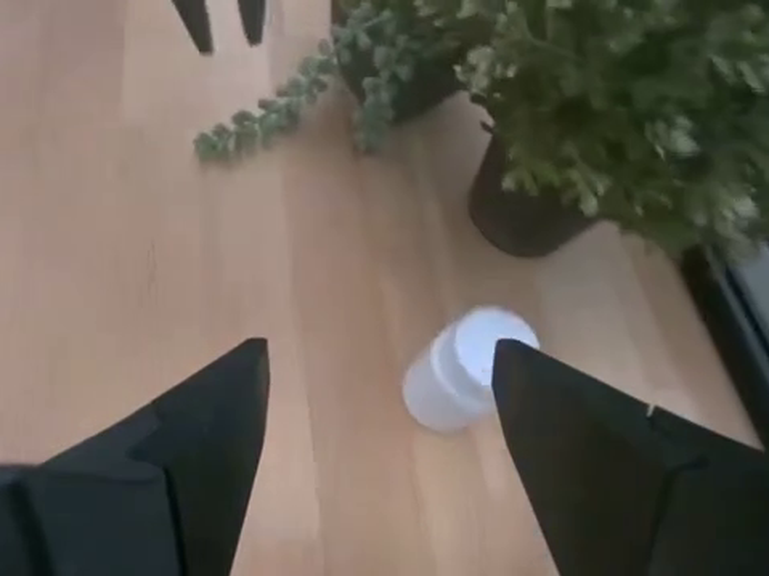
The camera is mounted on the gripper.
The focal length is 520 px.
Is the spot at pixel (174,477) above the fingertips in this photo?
No.
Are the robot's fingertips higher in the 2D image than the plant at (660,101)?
No.
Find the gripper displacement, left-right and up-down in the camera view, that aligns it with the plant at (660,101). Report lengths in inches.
3.6 inches right and 2.1 inches up, roughly.
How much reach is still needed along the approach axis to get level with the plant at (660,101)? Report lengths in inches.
2.9 inches.
